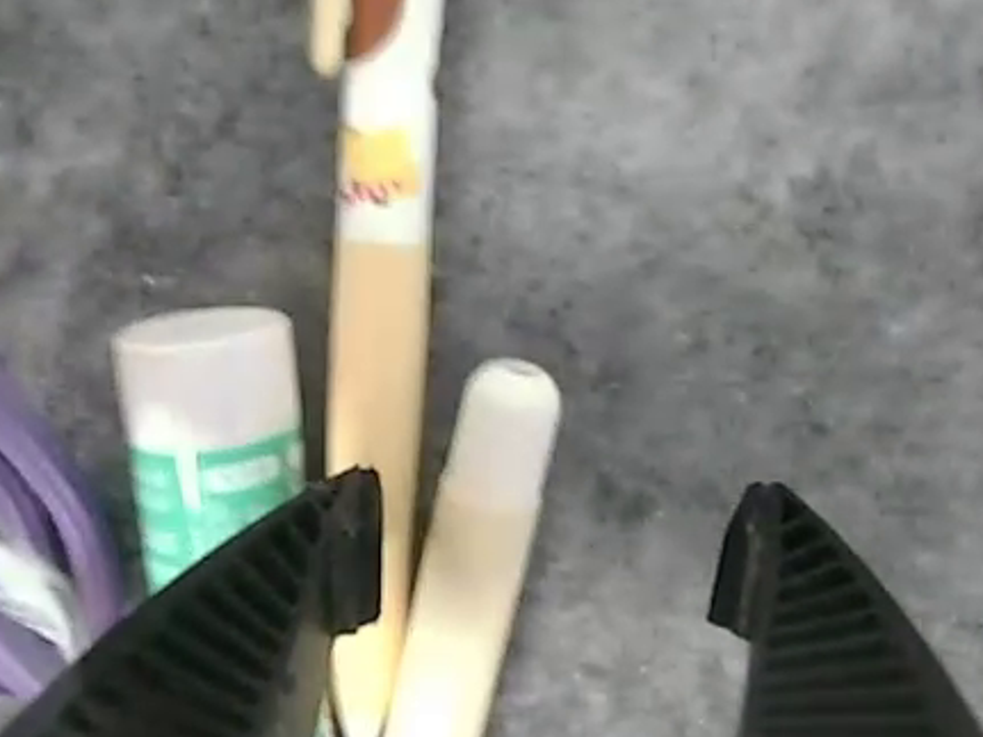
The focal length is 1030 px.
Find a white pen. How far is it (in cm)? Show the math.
Position in the image: (486, 475)
Edges: (408, 614), (508, 636)
Apparent span = sqrt((508 - 408)^2 + (636 - 614)^2) = 102 px
Real span ≈ 1.3 cm
Distance = focal length * real span / apparent span = 1030 * 1.3 / 102 = 13.1 cm
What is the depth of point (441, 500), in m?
0.131
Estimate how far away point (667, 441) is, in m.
0.133
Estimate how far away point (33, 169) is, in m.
0.131
